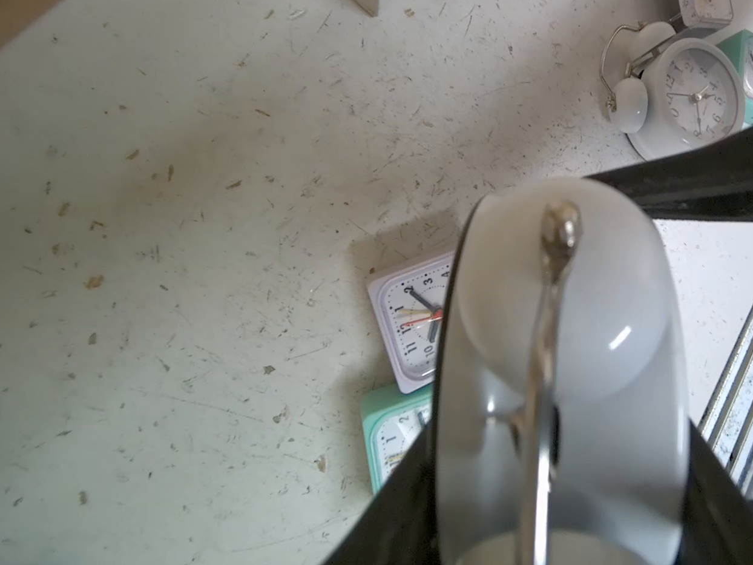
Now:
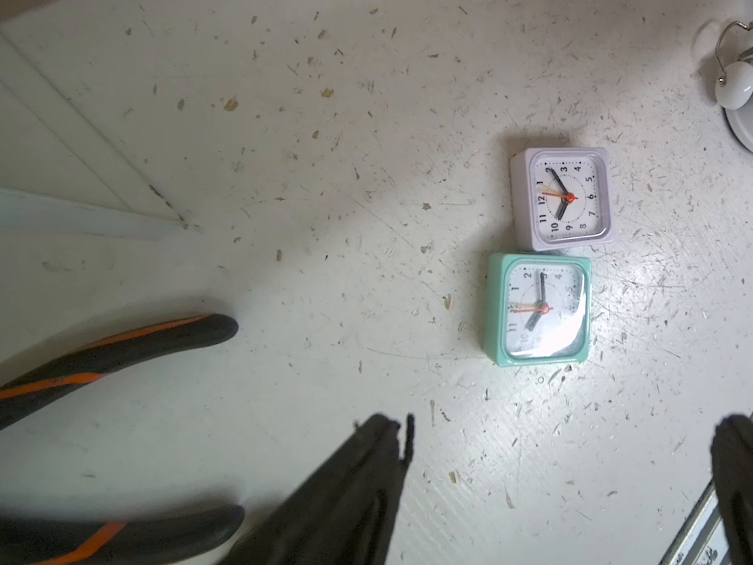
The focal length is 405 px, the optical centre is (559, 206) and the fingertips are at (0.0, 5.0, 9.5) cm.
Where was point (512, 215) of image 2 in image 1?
[381, 342]
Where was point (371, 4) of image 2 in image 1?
[128, 146]
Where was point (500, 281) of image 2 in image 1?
[367, 442]
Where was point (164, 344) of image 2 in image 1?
out of view
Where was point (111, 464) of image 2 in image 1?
out of view
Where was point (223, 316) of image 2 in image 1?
out of view
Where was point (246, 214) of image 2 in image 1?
[20, 468]
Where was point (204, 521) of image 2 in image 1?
out of view
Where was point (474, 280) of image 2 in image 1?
[350, 428]
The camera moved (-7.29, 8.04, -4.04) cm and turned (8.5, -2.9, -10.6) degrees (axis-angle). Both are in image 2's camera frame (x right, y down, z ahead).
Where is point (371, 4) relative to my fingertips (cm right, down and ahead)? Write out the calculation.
Match in image 1: (128, 146)
Lens distortion: small
Without the rotation = (128, 146) rotated by (-8.5, 2.9, 10.6) degrees = (190, 137)
Shift in x = 190 - 371 = -181 px
Pixels from centre = 190 - 559 = -369 px
Depth = (focal length * move right - pixels from centre * move ahead) / shift = (405 * (-7.29) - (-369) * (-4.04)) / (-181) = (-2952.45 - 1490.76) / (-181) = -4443.21 / (-181) = 24.5 cm
Right of the camera ≈ -11.4 cm
Down from the camera ≈ -11.5 cm
From the fingertips = (right, down, depth) - fingertips = (-11.4, -11.5, 24.5) - (0.0, 5.0, 9.5) = (-11.4, -16.5, 15.0) cm
Would the fingertips close on that exact spot? no
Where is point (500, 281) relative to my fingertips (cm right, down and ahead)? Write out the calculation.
Match in image 1: (367, 442)
Lens distortion: small
Without the rotation = (367, 442) rotated by (-8.5, 2.9, 10.6) degrees = (326, 480)
Shift in y = 480 - 281 = 199 px
Pixels from centre = 480 - 206 = 274 px
Depth = (focal length * move down - pixels from centre * move ahead) / shift = (405 * 8.04 - 274 * (-4.04)) / 199 = (3256.2 - (-1106.96)) / 199 = 4363.16 / 199 = 21.9 cm
Right of the camera ≈ -3.2 cm
Down from the camera ≈ 3.8 cm
From the fingertips = (right, down, depth) - fingertips = (-3.2, 3.8, 21.9) - (0.0, 5.0, 9.5) = (-3.2, -1.2, 12.4) cm
Would the fingertips close on that exact spot? no
